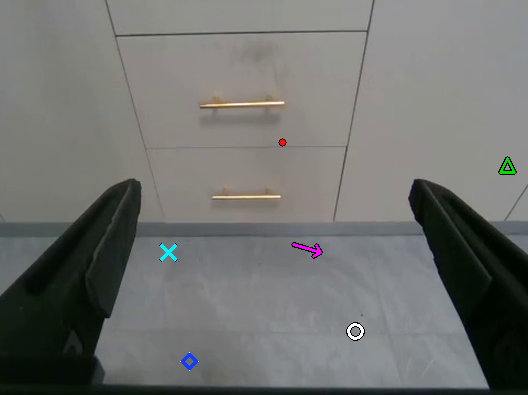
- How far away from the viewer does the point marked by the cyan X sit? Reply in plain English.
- Maybe 91.6 cm.
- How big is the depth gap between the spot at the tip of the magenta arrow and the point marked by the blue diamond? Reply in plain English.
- The spot at the tip of the magenta arrow sits 21.0 cm further back.
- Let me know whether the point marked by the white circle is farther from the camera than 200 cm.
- no
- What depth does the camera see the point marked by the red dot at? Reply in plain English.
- I'd say 72.1 cm.
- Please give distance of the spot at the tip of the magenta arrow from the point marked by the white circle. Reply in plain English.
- The distance is about 22.0 cm.
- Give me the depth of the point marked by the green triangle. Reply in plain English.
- 78.8 cm or so.
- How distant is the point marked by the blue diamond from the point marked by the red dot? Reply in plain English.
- Just about 48.3 cm.
